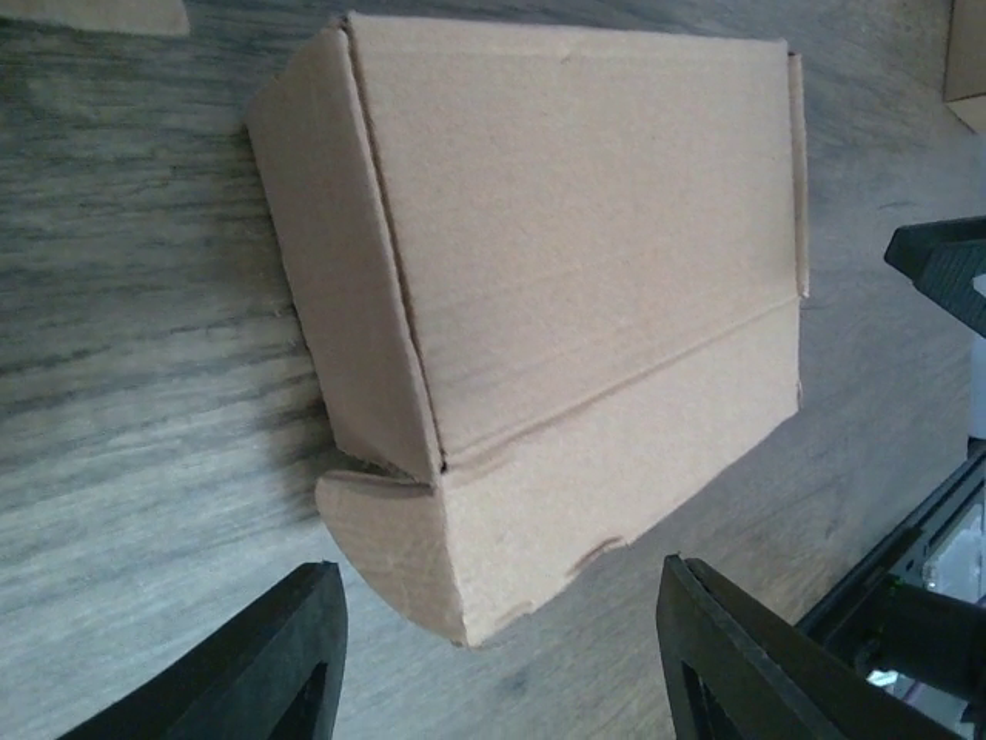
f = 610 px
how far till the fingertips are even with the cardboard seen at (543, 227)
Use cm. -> Close to 7.3 cm.
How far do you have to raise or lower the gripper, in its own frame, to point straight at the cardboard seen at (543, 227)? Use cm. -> Move the gripper 4.3 cm up.
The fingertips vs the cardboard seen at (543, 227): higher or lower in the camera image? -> In the camera image, the fingertips appear lower than the cardboard seen at (543, 227).
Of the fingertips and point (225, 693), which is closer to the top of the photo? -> The fingertips are closer to the top edge than point (225, 693).
